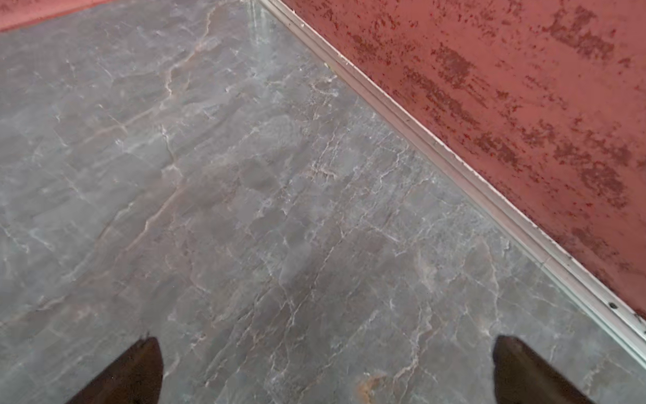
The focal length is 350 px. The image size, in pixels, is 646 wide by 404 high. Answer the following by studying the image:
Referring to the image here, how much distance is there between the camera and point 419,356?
218 mm

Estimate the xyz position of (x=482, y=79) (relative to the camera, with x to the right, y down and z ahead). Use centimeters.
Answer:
(13.6, -9.9, 29.1)

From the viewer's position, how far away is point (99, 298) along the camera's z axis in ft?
0.734

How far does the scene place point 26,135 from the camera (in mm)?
284

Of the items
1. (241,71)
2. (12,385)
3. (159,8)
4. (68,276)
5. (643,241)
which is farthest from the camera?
(159,8)

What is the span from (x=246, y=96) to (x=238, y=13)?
0.132 m

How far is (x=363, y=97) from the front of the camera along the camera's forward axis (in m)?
0.329

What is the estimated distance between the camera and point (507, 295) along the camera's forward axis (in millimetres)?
239

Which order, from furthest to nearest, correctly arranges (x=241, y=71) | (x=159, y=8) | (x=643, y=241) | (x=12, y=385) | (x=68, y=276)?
(x=159, y=8), (x=241, y=71), (x=643, y=241), (x=68, y=276), (x=12, y=385)

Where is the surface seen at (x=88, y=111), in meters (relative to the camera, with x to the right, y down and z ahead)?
(-0.206, -0.075, 0.300)

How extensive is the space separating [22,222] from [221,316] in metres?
0.158

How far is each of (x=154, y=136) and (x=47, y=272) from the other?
0.383ft

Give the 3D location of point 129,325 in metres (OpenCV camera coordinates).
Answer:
(-0.115, 0.067, 0.217)

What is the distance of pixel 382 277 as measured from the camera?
0.241m

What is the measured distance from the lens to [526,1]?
23.2 cm

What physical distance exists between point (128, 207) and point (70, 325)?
76 mm

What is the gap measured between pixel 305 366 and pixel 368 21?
32.0 centimetres

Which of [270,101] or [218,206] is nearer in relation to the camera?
[218,206]

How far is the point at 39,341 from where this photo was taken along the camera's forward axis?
0.210 m

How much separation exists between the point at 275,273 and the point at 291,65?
0.204 meters

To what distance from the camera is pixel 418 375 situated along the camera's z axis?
8.37 inches

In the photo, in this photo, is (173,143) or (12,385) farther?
(173,143)

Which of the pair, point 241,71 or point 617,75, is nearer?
point 617,75
